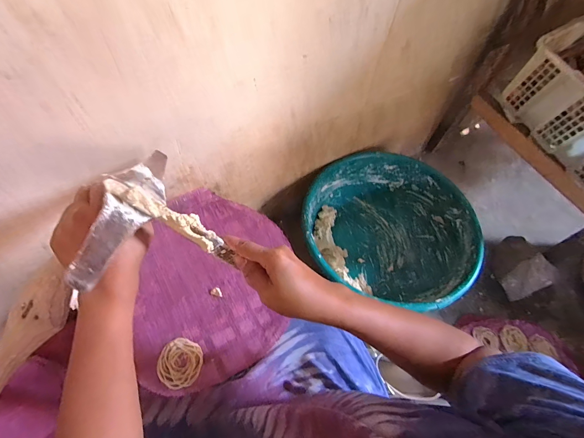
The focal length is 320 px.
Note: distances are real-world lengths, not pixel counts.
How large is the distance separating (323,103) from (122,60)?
15.72 inches

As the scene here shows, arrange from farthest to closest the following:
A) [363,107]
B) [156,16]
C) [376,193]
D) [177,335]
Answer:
[376,193], [363,107], [177,335], [156,16]

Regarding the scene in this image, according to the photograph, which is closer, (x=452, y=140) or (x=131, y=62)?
(x=131, y=62)

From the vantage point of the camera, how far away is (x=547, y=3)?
2.334 feet

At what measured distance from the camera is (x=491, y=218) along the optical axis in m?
1.043

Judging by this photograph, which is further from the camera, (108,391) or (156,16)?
(156,16)

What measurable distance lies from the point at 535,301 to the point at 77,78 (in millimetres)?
1131

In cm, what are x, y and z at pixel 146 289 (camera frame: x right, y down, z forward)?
(-26.5, 12.8, 58.0)

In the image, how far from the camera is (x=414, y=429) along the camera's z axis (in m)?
0.278

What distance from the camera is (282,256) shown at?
353mm

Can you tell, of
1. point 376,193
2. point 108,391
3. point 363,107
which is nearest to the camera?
point 108,391

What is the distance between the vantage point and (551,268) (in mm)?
814

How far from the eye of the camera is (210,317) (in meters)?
0.566

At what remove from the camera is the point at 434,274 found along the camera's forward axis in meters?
0.860

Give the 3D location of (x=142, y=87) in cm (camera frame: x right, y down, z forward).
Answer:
(-20.6, -18.2, 44.0)

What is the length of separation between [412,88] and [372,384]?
70.1cm

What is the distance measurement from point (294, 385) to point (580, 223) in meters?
1.049

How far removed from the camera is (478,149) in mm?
1120

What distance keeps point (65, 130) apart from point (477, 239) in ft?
2.770

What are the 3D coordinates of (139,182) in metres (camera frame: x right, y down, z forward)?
(-0.189, -0.045, 0.394)

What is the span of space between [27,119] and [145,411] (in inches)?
19.87

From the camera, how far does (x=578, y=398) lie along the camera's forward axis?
0.250 m
